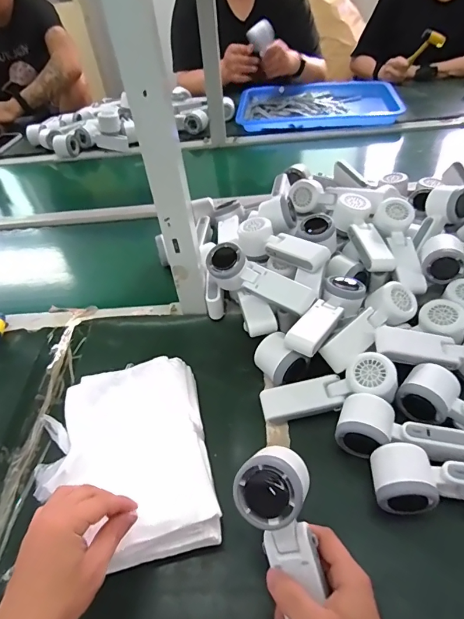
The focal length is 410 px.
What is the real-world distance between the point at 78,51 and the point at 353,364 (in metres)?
1.475

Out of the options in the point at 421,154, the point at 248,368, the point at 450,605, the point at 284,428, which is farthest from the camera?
the point at 421,154

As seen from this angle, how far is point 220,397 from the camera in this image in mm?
543

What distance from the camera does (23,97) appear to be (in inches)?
54.71

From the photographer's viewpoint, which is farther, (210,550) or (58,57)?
(58,57)

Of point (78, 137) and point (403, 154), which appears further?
point (403, 154)

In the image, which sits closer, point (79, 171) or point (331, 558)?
point (331, 558)

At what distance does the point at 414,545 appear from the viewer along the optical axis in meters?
0.414

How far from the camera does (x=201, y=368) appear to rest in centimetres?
57.5

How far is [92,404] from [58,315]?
0.256 m

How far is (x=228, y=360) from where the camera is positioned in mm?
589

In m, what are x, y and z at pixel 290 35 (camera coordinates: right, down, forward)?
(0.210, -0.980, 1.465)

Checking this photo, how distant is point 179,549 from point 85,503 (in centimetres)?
10.9

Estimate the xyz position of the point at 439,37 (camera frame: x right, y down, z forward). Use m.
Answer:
(0.591, -0.774, 1.164)

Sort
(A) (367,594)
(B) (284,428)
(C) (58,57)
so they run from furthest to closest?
(C) (58,57), (B) (284,428), (A) (367,594)

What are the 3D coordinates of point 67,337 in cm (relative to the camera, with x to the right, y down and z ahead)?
(-26.2, 4.5, 65.3)

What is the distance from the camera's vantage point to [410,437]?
0.441 m

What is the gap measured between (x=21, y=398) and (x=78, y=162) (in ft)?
2.912

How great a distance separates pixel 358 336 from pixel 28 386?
0.473 metres

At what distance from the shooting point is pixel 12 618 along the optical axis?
29.5 centimetres

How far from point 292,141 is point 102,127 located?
0.547 meters

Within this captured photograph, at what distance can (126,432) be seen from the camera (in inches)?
18.77

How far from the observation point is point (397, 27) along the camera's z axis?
4.677 feet
